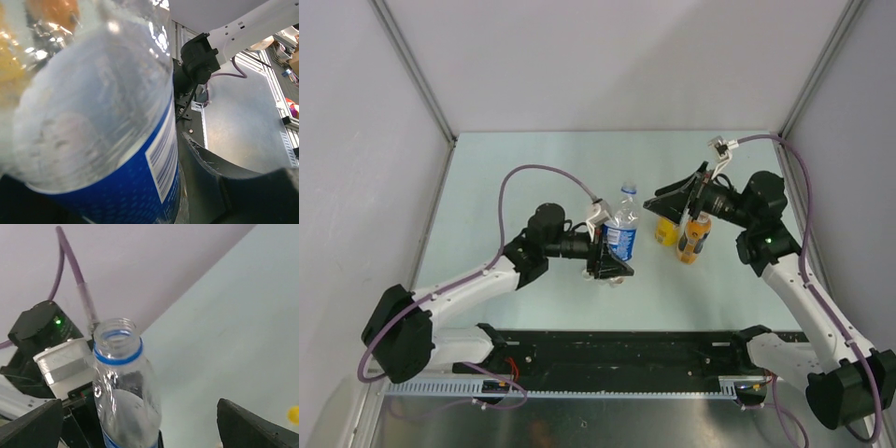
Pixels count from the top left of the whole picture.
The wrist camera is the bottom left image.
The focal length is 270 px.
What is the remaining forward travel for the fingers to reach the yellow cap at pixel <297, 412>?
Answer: 5.3 in.
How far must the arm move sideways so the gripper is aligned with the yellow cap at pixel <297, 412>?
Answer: 9.6 in to the right.
